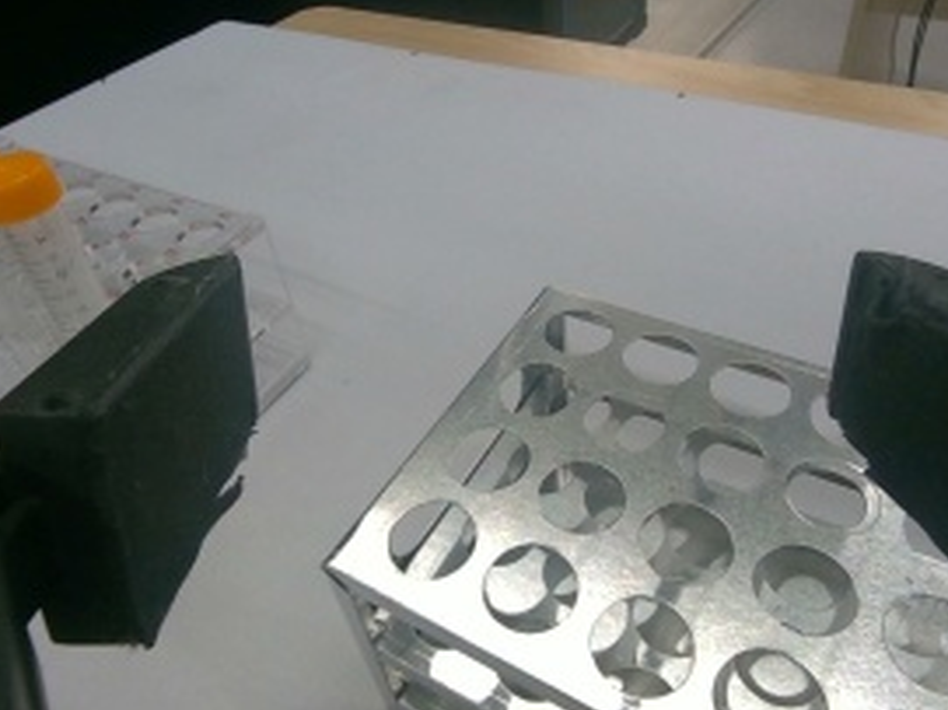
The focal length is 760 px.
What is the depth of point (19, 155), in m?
0.205
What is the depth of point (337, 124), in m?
0.473
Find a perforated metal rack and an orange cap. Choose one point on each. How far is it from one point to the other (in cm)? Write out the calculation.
Perforated metal rack: at (631, 557), depth ≈ 15.0 cm
Orange cap: at (12, 187), depth ≈ 19.5 cm
Difference across the image ≈ 17.1 cm
Depth difference = 19.5 − 15.0 = 4.5 cm
Distance = √(difference across the image² + depth difference²) = √(17.1² + 4.5²) = 17.7 cm
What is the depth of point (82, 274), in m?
0.219
